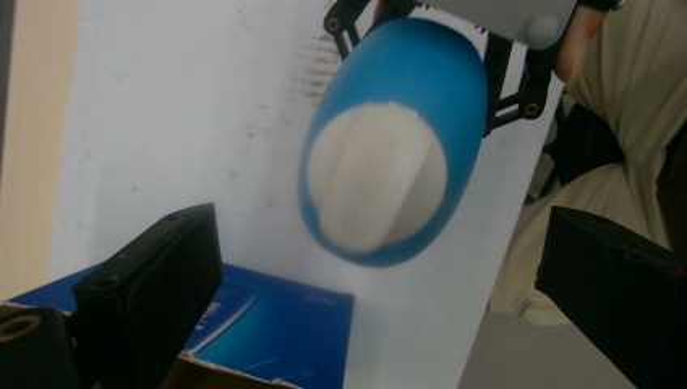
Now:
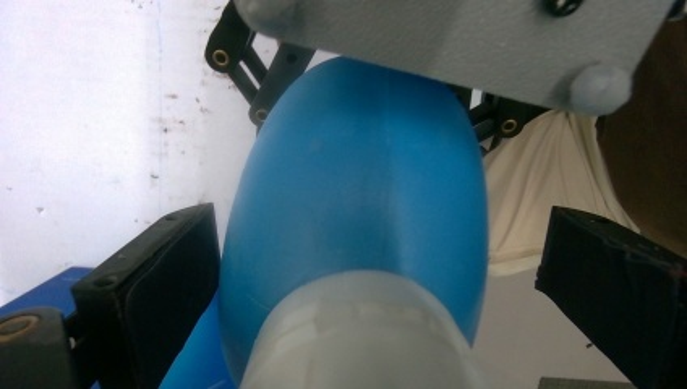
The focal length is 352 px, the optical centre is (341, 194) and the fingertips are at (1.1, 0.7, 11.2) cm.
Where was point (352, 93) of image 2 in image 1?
[449, 74]
